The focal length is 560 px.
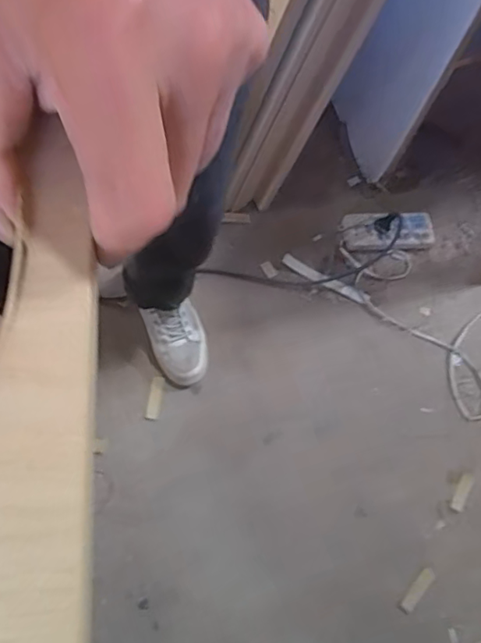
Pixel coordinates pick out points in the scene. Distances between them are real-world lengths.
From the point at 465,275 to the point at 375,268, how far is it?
0.656ft

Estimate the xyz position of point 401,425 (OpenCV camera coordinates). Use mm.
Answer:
(315, 203, 1119)

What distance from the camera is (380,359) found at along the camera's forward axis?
1.168m

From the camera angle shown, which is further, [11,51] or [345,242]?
[345,242]

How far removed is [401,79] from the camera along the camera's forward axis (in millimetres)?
1086

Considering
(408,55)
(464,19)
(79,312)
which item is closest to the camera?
(79,312)

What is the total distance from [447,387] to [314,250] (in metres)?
0.389

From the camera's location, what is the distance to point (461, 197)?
4.566ft

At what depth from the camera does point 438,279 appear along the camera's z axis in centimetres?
124.2

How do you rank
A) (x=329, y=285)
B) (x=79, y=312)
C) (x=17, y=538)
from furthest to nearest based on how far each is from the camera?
(x=329, y=285), (x=79, y=312), (x=17, y=538)

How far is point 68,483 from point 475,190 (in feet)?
4.642

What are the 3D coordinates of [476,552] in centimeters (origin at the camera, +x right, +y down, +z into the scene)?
(42.2, 41.2, 103.3)

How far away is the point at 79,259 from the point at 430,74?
1017 millimetres

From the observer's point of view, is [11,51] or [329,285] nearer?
[11,51]

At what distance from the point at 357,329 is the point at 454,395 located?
0.751ft

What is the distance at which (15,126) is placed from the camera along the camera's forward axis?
0.512 feet

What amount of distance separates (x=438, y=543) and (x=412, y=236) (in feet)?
2.012

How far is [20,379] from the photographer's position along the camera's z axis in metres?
0.146

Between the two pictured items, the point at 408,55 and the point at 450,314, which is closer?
the point at 408,55

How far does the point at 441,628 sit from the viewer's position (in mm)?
983

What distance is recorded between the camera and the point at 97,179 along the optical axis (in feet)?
0.462

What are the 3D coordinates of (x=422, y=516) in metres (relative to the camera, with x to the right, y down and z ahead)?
(0.336, 0.358, 1.058)

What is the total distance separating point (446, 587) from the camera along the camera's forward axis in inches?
39.66
